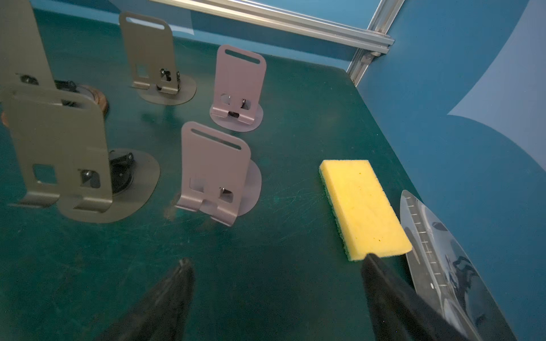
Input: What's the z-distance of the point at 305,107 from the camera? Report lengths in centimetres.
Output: 35.9
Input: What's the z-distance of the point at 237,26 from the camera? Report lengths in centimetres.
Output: 42.3
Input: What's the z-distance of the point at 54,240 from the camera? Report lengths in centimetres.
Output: 16.1
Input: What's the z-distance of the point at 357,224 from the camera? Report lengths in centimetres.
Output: 20.7
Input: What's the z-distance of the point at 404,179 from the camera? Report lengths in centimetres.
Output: 29.9
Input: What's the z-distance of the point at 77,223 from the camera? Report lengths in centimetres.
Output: 17.2
